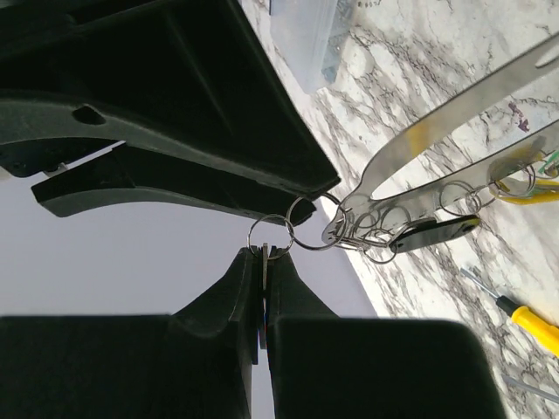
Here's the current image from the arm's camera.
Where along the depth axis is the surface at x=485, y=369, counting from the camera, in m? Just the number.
0.031

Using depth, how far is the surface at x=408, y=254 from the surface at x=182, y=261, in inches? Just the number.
17.5

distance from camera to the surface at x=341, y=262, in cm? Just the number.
73.3

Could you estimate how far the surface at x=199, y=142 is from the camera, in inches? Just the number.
4.5

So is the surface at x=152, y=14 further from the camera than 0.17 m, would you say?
No.

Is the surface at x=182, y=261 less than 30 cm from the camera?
No.

